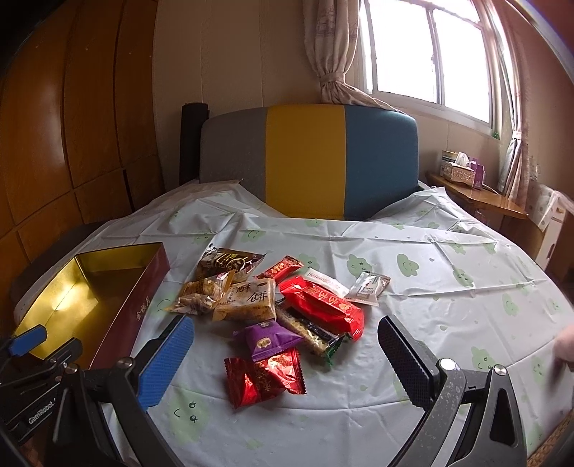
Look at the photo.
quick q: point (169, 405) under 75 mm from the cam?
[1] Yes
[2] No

2

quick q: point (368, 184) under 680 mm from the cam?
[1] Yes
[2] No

2

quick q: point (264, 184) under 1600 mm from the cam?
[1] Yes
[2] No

1

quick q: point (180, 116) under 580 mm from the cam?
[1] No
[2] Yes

1

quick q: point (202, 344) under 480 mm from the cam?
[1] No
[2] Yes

2

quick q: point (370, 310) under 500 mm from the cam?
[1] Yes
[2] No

1

